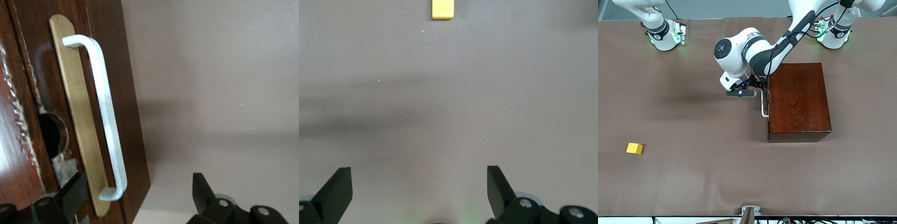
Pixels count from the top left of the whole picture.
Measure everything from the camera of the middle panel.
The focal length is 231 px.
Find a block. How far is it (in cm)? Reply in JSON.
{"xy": [443, 7], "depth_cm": 52.5}
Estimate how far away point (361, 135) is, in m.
0.637
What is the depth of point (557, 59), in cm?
58.9
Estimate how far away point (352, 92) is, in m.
0.614
